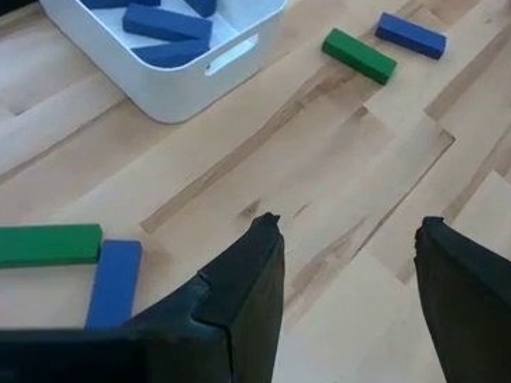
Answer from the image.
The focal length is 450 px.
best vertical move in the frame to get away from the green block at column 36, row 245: up
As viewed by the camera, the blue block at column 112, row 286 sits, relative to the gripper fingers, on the left.
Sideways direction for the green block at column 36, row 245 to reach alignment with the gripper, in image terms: right.
